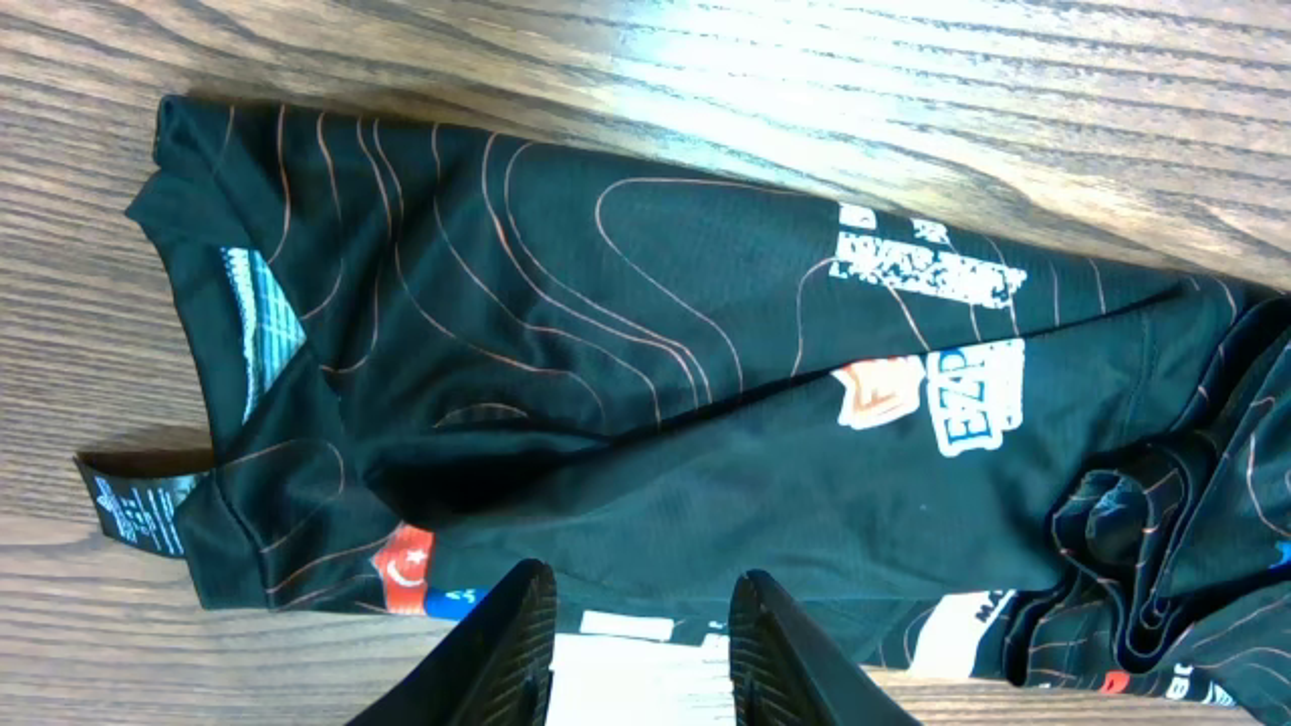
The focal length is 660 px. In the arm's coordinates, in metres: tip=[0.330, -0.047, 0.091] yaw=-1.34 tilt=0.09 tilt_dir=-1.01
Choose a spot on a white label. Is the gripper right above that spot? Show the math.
White label: at (602, 624)
Going straight down, the gripper lands at: (617, 356)
Error right in the image ≈ -0.006 m
Error up in the image ≈ -0.102 m
Image right, in the arm's axes = (cos(yaw), sin(yaw)) = (cos(-1.34), sin(-1.34)) = (0.229, -0.973)
Image up, in the arm's axes = (-sin(yaw), cos(yaw)) = (0.973, 0.229)
Move = error right · image right + error up · image up = -0.006 · (0.229, -0.973) + (-0.102) · (0.973, 0.229) = (-0.101, -0.018) m
Target = tip + move = (0.330, -0.047) + (-0.101, -0.018) = (0.229, -0.065) m
Length of the move = √((-0.101)² + (-0.018)²) = 0.103 m
Lined up (within 0.02 m)? 0.103 ≥ 0.02, so no
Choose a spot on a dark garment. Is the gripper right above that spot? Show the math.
Dark garment: at (531, 335)
Going straight down, the gripper lands at: (617, 356)
Error right in the image ≈ -0.022 m
Error up in the image ≈ 0.007 m
Image right, in the arm's axes = (cos(yaw), sin(yaw)) = (cos(-1.34), sin(-1.34)) = (0.229, -0.973)
Image up, in the arm's axes = (-sin(yaw), cos(yaw)) = (0.973, 0.229)
Move = error right · image right + error up · image up = -0.022 · (0.229, -0.973) + 0.007 · (0.973, 0.229) = (0.002, 0.023) m
Target = tip + move = (0.330, -0.047) + (0.002, 0.023) = (0.332, -0.024) m
Length of the move = √(0.002² + 0.023²) = 0.023 m
Lined up (within 0.02 m)? 0.023 ≥ 0.02, so no
